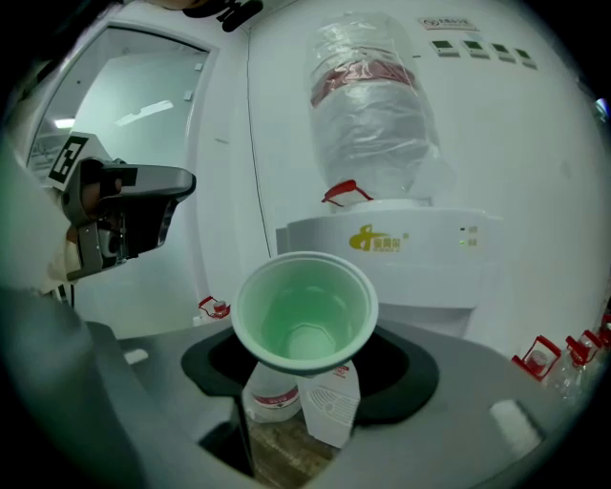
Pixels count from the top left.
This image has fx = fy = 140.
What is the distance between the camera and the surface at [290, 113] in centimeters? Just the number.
49.1
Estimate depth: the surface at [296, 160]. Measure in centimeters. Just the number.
51.2
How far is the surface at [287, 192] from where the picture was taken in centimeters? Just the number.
55.7
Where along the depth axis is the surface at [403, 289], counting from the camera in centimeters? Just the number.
14.8
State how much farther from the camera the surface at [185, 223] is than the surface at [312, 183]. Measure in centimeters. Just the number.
13.0
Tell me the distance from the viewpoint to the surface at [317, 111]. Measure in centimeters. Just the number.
21.0
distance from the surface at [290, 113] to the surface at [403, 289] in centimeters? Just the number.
72.5
